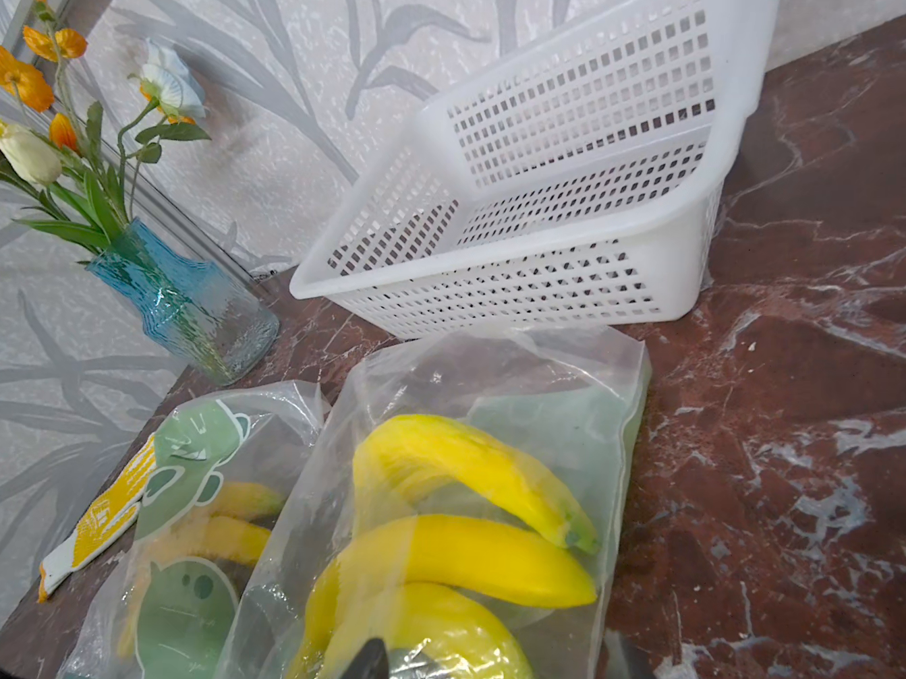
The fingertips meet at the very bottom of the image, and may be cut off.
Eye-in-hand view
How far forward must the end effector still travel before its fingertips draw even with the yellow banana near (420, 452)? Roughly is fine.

16 cm along the approach axis.

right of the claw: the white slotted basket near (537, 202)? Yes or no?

Yes.

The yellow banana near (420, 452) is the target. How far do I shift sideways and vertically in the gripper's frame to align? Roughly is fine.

Go 4 cm to the left and 5 cm down.

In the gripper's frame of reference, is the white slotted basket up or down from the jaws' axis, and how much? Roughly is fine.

Estimate: 5 cm up.

